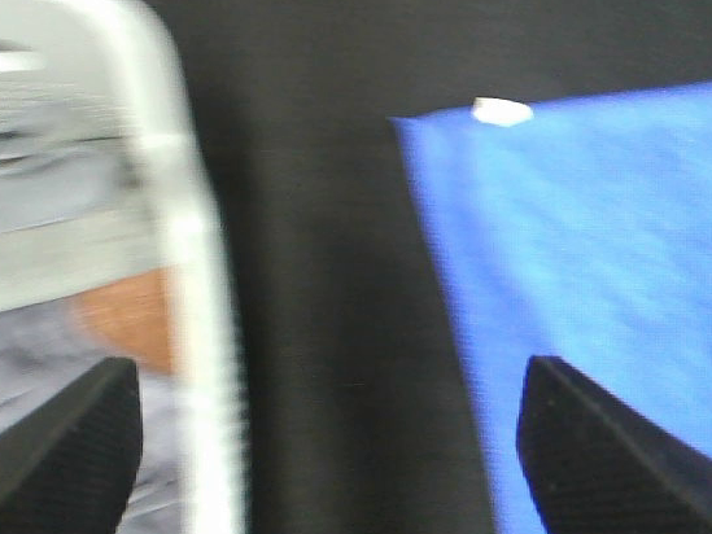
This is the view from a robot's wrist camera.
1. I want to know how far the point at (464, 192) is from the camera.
43.0 cm
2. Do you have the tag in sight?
Yes
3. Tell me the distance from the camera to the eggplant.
Not in this picture
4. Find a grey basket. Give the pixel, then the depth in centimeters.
(191, 250), 27.1 cm
